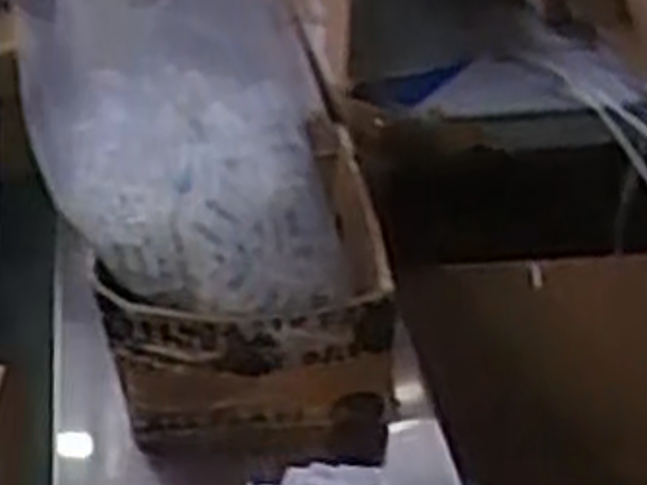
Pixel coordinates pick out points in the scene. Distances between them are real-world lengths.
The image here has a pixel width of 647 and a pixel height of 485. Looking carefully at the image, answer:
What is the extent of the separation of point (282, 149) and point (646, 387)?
624 millimetres

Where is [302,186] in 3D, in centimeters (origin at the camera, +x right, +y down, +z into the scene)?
(-1.2, -3.1, 78.1)

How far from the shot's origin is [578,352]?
1.272 metres

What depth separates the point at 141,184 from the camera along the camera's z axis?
76.2 cm

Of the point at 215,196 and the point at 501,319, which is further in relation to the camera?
the point at 501,319

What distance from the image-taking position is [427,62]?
126.5 cm

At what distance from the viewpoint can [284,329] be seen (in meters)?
0.771

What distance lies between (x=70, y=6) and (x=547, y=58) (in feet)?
1.869

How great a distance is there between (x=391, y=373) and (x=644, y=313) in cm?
50.3

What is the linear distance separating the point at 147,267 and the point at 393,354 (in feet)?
0.498

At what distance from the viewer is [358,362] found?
2.630 ft

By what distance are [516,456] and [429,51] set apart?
1.229 feet

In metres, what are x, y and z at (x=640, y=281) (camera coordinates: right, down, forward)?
(0.273, 0.035, 1.250)

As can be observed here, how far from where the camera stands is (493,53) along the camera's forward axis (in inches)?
51.43

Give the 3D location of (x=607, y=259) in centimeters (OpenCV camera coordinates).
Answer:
(24.4, 1.6, 124.1)

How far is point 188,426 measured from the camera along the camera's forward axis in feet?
2.651

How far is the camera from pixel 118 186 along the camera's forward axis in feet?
2.475

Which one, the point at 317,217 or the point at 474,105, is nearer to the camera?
the point at 317,217

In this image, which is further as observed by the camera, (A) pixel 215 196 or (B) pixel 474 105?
(B) pixel 474 105

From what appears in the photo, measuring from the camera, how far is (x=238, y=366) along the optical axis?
0.787 meters

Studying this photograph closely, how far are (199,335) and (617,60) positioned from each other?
0.616 meters
